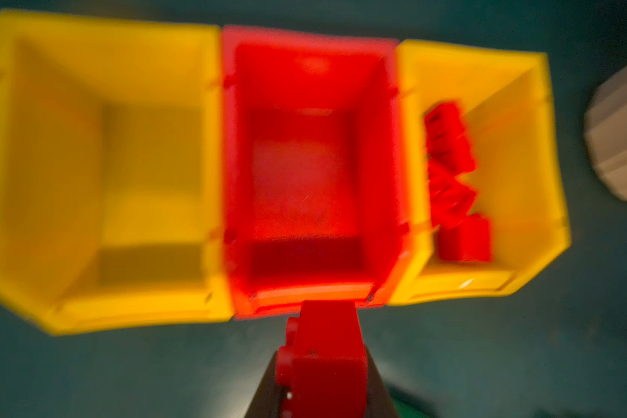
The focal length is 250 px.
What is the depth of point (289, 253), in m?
0.22
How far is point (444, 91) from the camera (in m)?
0.22
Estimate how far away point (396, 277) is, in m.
0.17
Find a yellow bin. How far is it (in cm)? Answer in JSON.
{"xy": [99, 243], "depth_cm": 20.3}
